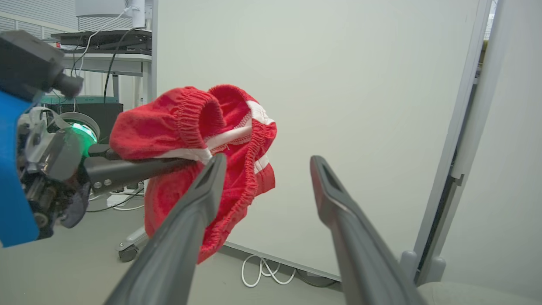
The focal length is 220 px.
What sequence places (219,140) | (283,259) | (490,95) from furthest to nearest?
(283,259) → (490,95) → (219,140)

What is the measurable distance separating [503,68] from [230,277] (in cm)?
101.0

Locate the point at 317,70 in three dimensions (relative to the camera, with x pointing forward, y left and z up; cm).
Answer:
(61.7, -13.4, 24.0)

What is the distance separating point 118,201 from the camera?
3.742 ft

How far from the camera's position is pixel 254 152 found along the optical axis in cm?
18.4

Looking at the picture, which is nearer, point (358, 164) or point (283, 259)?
point (358, 164)

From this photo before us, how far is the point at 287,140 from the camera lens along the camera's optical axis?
2.254 feet

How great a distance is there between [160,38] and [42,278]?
2.984ft

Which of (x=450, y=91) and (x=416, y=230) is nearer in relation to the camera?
(x=450, y=91)

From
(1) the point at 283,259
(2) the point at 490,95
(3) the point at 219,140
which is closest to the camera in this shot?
(3) the point at 219,140

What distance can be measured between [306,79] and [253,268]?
71.3 cm

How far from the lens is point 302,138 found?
26.45 inches

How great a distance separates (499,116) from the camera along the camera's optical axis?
50.5cm

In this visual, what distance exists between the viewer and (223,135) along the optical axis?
0.182 meters

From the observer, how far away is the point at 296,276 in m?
0.803

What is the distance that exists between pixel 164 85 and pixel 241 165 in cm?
75.6

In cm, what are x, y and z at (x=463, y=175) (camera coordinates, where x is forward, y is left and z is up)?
(55.8, -51.8, -6.2)

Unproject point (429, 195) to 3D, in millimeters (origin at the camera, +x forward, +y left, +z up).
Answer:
(595, -447, -122)

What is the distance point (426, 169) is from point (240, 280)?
703 millimetres

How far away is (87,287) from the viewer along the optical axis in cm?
65.3

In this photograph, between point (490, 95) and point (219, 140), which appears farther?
point (490, 95)

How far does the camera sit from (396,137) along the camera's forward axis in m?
0.591

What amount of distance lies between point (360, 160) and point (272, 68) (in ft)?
1.268
